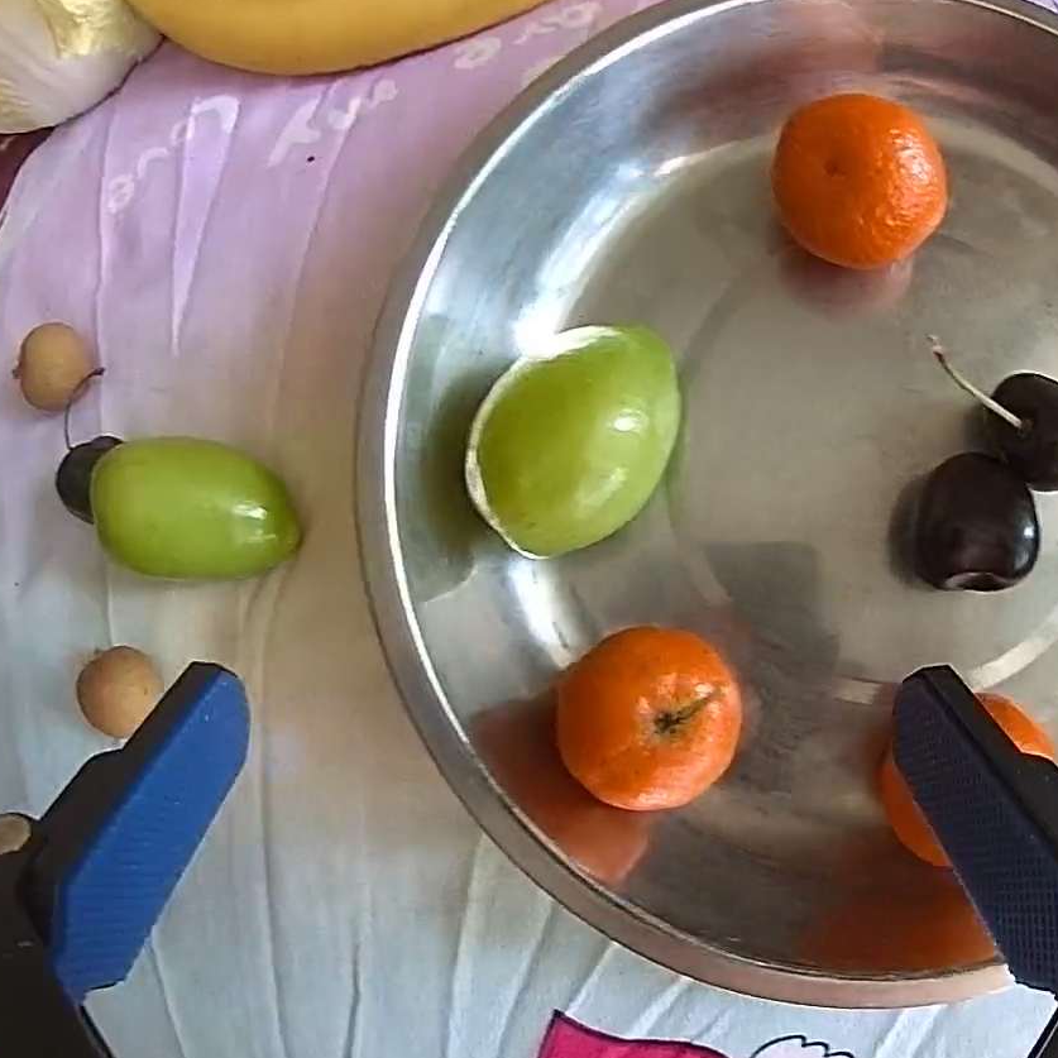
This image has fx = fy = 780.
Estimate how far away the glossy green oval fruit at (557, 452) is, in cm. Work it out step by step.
Physical size: about 5.0 cm
Edge pixels: (473, 504), (679, 377)
Apparent size = sqrt((679 - 473)^2 + (504 - 377)^2) = 242 px
Distance from the camera = focal length * physical size / apparent size = 780 * 5.0 / 242 = 16.1 cm
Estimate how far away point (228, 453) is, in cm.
18.0
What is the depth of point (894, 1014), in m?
0.133
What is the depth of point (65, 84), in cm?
21.4
